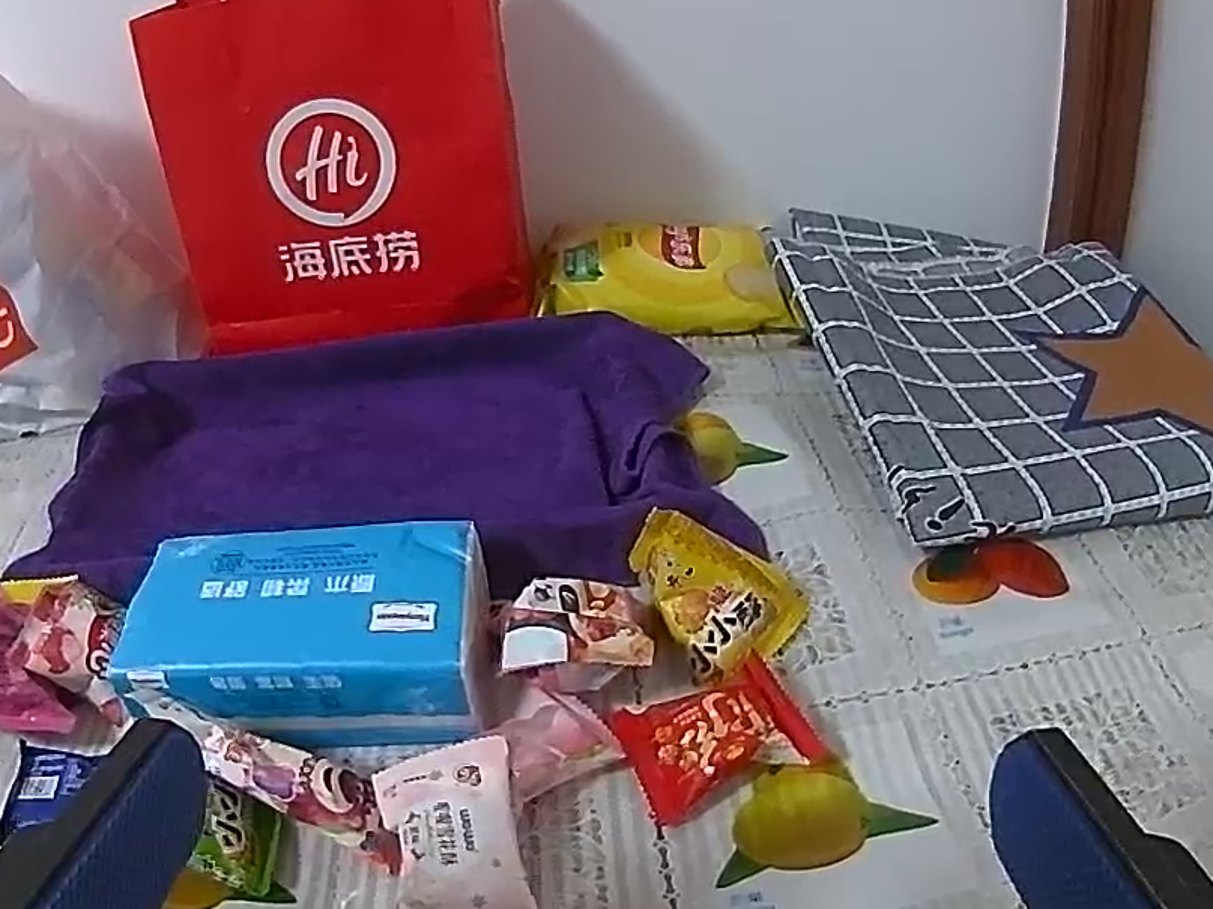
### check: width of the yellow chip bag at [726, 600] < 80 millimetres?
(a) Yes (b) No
(a)

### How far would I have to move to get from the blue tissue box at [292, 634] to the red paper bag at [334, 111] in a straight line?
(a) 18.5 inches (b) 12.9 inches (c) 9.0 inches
(b)

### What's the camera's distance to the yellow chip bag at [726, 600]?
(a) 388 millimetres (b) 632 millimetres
(a)

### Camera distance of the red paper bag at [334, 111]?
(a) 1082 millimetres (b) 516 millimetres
(b)

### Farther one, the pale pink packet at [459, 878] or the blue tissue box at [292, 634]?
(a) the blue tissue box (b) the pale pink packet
(a)

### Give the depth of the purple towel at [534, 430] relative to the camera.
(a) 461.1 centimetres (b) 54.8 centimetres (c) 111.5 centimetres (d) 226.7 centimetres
(b)

